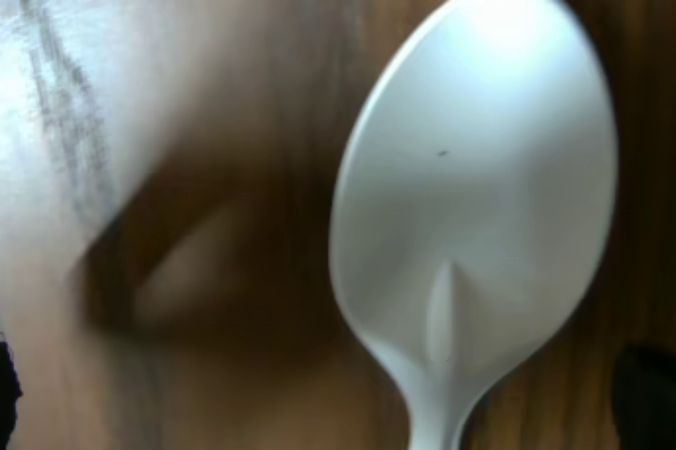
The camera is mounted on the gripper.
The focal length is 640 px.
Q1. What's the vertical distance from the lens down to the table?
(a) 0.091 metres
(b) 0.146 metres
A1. (a) 0.091 metres

